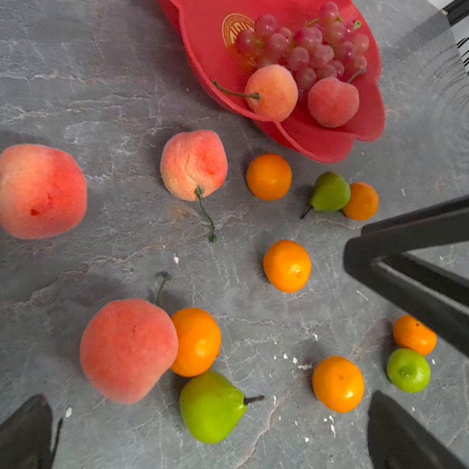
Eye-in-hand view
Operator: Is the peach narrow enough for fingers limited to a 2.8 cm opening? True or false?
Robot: false
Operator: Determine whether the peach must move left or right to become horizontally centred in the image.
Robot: right
